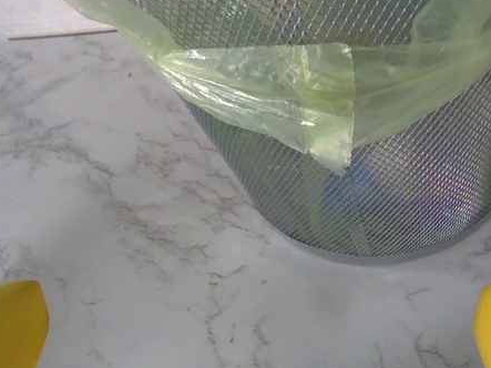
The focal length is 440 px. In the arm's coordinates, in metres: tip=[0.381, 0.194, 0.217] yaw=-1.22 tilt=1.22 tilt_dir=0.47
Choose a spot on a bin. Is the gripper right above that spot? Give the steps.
Bin: pixel (391, 156)
Where the gripper would land: below the picture
Gap right in the picture ≈ 0.039 m
Gap up in the picture ≈ 0.089 m
Picture right, in the arm's axes = (cos(yaw), sin(yaw)) = (cos(-1.22), sin(-1.22)) = (0.344, -0.939)
Picture up, in the arm's axes = (-sin(yaw), cos(yaw)) = (0.939, 0.344)
Move = gap right × picture right + gap up × picture up = 0.039 × (0.344, -0.939) + 0.089 × (0.939, 0.344) = (0.097, -0.006) m
Target = tip + move = (0.381, 0.194) + (0.097, -0.006) = (0.478, 0.188) m
Length of the move = √(0.097² + (-0.006)²) = 0.097 m
Lined up (within 0.02 m)? 0.097 ≥ 0.02, so no
